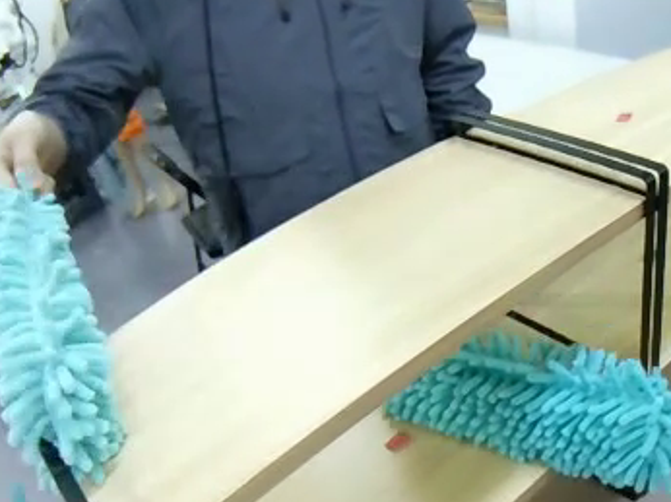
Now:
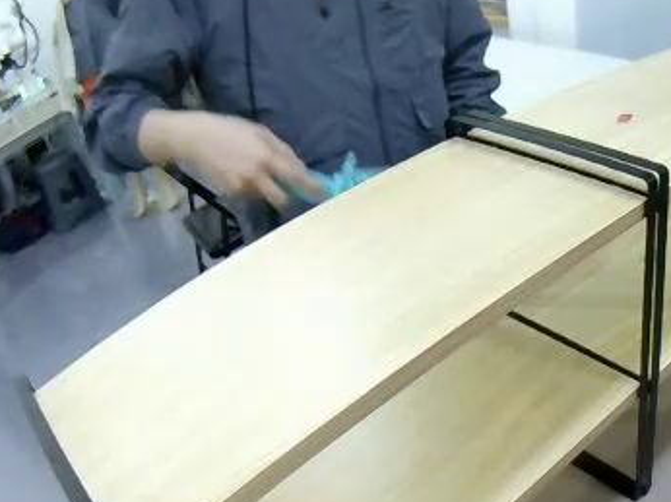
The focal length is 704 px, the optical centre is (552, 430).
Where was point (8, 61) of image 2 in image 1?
[7, 60]
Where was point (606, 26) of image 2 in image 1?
[605, 25]
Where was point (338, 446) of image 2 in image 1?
[336, 446]
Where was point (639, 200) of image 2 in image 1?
[637, 199]
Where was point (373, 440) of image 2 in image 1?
[371, 441]
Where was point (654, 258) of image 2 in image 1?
[653, 257]
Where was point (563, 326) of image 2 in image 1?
[562, 326]
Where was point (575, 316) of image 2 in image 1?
[574, 316]
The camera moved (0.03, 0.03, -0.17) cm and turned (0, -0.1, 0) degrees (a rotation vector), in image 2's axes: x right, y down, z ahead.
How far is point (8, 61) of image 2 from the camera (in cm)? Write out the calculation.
Same point in image 1: (7, 60)
Lens distortion: too large to triangulate
Estimated depth: about 247.5 cm
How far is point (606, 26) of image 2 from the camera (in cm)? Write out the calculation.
Same point in image 1: (605, 25)
Lens distortion: too large to triangulate
Estimated depth: about 180.3 cm
